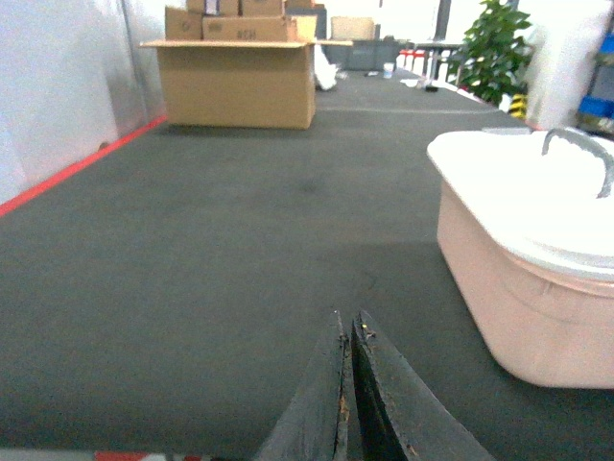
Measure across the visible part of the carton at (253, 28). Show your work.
True size ≈ 28.2 cm
Endpoints: (202, 28), (296, 28)
Size in the image = 296 - 202 = 94 px
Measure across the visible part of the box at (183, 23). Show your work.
True size ≈ 11.0 cm
Endpoints: (165, 23), (200, 23)
Size in the image = 200 - 165 = 35 px
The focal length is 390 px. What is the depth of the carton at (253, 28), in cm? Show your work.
Depth = focal length × true size / size in the image = 390 × 28.2 / 94 = 117.0 cm
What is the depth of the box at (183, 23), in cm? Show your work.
Depth = focal length × true size / size in the image = 390 × 11.0 / 35 = 122.6 cm
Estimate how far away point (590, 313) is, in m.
0.285
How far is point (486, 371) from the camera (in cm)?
37.6
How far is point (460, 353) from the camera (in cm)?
39.6
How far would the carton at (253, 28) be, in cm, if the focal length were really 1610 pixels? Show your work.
Depth = focal length × true size / size in the image = 1610 × 28.2 / 94 = 483.0 cm
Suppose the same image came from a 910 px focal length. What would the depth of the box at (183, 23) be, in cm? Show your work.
Depth = focal length × true size / size in the image = 910 × 11.0 / 35 = 286.0 cm
